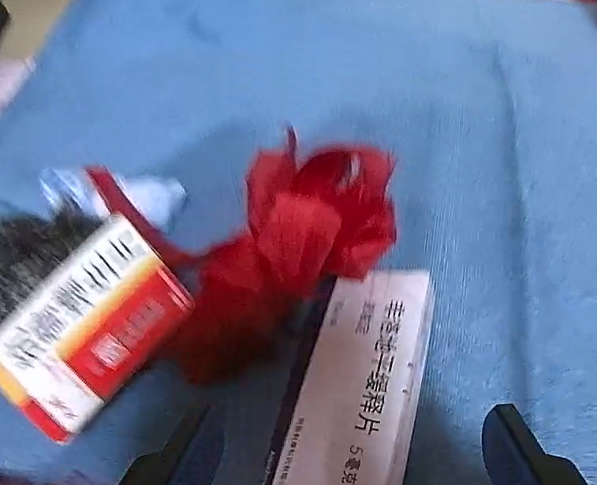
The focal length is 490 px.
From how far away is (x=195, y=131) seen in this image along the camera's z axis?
12.97 inches

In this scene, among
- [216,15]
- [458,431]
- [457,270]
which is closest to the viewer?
[458,431]

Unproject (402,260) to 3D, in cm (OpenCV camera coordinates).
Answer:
(4.6, 0.8, 21.1)

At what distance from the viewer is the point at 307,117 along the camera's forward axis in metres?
0.315

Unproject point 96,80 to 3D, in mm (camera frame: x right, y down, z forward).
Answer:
(-206, -165, 441)

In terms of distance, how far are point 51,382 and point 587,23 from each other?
561 mm

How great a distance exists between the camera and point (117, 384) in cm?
17.0

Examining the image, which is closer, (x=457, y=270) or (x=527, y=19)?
(x=457, y=270)

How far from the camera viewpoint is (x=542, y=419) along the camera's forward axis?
147 mm

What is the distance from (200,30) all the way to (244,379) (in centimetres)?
41.7

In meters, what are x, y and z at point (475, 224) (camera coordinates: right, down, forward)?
(0.084, -0.009, 0.218)

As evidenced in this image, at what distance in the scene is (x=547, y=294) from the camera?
7.21 inches

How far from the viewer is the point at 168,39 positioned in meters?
0.479

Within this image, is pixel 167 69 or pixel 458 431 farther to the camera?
pixel 167 69

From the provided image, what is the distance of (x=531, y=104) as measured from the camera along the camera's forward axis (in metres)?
0.289

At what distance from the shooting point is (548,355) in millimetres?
164

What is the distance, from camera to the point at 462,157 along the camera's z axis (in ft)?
0.839

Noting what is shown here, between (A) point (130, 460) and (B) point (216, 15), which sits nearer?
(A) point (130, 460)

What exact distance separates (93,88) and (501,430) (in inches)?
17.94

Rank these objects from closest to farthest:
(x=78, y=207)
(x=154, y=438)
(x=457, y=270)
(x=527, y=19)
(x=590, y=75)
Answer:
(x=154, y=438) < (x=457, y=270) < (x=78, y=207) < (x=590, y=75) < (x=527, y=19)

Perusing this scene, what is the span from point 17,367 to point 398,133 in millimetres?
236

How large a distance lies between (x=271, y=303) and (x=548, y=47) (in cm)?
35.2

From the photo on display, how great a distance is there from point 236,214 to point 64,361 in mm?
125
